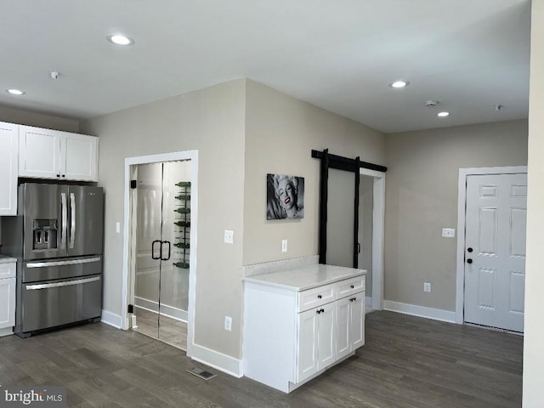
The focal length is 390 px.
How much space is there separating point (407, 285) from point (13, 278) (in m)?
5.00

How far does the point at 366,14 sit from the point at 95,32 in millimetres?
1757

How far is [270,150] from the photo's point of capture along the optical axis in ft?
12.0

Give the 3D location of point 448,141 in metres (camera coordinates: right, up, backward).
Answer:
(2.40, 0.85, -5.26)

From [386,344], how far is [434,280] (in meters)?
1.58

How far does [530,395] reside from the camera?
1.94 metres

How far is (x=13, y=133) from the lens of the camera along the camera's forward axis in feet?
14.1

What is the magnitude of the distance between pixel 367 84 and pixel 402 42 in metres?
0.89

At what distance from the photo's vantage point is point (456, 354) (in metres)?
3.99

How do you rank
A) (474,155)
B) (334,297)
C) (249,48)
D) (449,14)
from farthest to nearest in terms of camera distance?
(474,155), (334,297), (249,48), (449,14)

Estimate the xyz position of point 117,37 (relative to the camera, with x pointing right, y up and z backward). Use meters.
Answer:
(-1.05, 1.13, -2.63)

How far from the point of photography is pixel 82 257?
15.3 ft

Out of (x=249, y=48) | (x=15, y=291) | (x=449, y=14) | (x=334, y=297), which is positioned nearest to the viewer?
(x=449, y=14)

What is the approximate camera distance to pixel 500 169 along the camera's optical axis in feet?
16.0

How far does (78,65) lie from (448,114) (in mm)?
3921

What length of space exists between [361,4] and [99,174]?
13.0 feet

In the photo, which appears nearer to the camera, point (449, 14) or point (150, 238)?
point (449, 14)

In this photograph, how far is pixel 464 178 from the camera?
16.8 feet

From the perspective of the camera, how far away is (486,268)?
4.97 meters

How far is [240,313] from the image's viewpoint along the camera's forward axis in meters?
3.38

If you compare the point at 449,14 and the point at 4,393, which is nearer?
the point at 449,14

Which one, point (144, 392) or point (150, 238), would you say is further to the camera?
point (150, 238)

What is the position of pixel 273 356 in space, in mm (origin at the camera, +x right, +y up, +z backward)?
(10, -1249, -3158)
